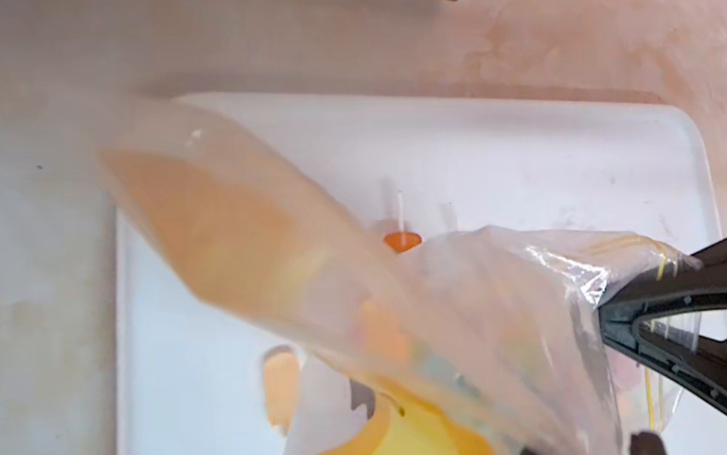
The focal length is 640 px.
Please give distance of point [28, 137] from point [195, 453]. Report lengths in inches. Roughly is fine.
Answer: 5
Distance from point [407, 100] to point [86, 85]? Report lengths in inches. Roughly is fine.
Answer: 6
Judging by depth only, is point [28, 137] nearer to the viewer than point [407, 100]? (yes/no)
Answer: yes
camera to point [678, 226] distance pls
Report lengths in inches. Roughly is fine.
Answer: 17
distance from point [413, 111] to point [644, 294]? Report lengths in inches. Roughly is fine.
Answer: 8
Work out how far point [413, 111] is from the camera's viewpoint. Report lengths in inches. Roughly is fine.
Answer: 14
